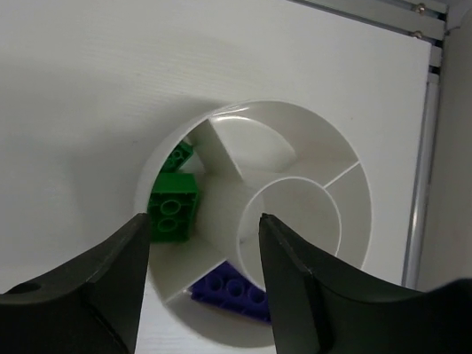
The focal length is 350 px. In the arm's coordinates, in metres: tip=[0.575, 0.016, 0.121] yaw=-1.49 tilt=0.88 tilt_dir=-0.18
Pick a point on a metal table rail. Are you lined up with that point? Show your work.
Metal table rail: at (417, 15)
Where the gripper would land if lowered straight down: (170, 202)
Gap right in the image ≈ 0.274 m
Gap up in the image ≈ 0.177 m
Image right, in the arm's axes = (cos(yaw), sin(yaw)) = (cos(-1.49), sin(-1.49)) = (0.081, -0.997)
Image up, in the arm's axes = (-sin(yaw), cos(yaw)) = (0.997, 0.081)
Move = gap right × image right + gap up × image up = 0.274 × (0.081, -0.997) + 0.177 × (0.997, 0.081) = (0.199, -0.259) m
New position = tip + move = (0.575, 0.016) + (0.199, -0.259) = (0.774, -0.243) m
Length of the move = √(0.199² + (-0.259)²) = 0.327 m
Lined up (within 0.02 m)? 0.327 ≥ 0.02, so no
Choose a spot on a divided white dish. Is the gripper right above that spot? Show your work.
Divided white dish: at (293, 113)
Where the gripper would land if lowered straight down: (170, 202)
Gap right in the image ≈ 0.074 m
Gap up in the image ≈ 0.056 m
Image right, in the arm's axes = (cos(yaw), sin(yaw)) = (cos(-1.49), sin(-1.49)) = (0.081, -0.997)
Image up, in the arm's axes = (-sin(yaw), cos(yaw)) = (0.997, 0.081)
Move = gap right × image right + gap up × image up = 0.074 × (0.081, -0.997) + 0.056 × (0.997, 0.081) = (0.062, -0.069) m
New position = tip + move = (0.575, 0.016) + (0.062, -0.069) = (0.637, -0.053) m
Length of the move = √(0.062² + (-0.069)²) = 0.093 m
Lined up (within 0.02 m)? 0.093 ≥ 0.02, so no
